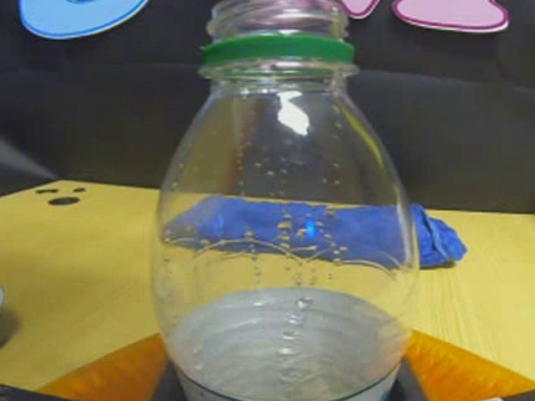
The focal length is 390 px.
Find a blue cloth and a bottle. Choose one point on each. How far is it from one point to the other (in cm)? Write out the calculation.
Blue cloth: pixel (358, 231), depth ≈ 8.0 cm
Bottle: pixel (286, 265), depth ≈ 7.8 cm
Gap across the image ≈ 1.7 cm
Depth gap = 8.0 − 7.8 = 0.2 cm
Straight-line distance = √(gap across the image² + depth gap²) = √(1.7² + 0.2²) = 1.7 cm
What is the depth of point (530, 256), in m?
0.397
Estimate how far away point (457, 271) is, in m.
0.373
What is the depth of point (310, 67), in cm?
8.1
